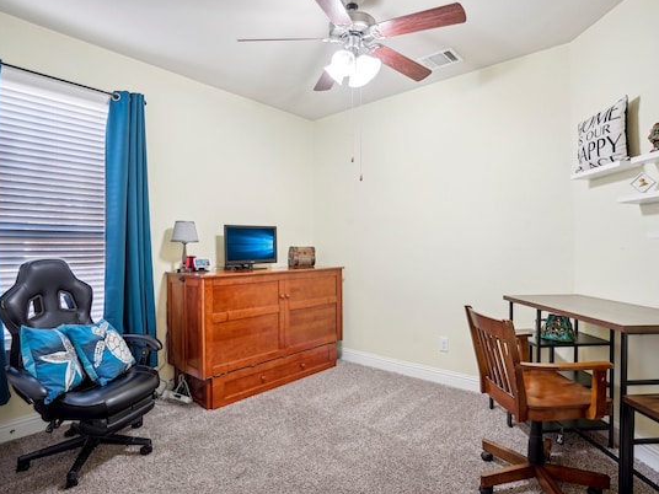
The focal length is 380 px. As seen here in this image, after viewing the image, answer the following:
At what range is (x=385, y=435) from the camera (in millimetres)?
2344

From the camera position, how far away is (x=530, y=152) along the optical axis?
280 centimetres

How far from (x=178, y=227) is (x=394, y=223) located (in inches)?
73.5

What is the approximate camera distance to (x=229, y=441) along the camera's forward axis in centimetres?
232

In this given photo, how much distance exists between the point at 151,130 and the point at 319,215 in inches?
72.5

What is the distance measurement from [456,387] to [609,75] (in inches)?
96.7

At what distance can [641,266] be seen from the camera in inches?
81.9

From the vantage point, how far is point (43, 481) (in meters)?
1.98

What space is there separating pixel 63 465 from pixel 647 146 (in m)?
3.61

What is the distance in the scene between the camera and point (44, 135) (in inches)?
101

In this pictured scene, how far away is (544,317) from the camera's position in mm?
2699

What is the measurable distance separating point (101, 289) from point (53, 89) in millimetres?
1362

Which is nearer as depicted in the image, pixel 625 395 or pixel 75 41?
pixel 625 395

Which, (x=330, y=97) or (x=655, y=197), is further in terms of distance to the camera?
(x=330, y=97)

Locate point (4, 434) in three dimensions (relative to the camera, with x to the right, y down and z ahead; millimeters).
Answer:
(-1964, 1135, 2395)

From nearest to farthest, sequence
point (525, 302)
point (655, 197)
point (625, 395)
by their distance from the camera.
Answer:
point (625, 395)
point (655, 197)
point (525, 302)

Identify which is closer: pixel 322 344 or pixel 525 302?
pixel 525 302

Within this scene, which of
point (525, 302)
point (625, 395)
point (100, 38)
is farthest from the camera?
point (100, 38)

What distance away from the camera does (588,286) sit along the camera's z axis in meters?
2.52

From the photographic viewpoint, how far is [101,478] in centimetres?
199

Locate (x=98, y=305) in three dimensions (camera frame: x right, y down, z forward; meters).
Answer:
(-1.62, 0.41, 2.76)

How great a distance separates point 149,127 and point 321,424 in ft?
8.34

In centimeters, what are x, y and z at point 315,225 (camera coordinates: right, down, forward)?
(-15, -24, 430)
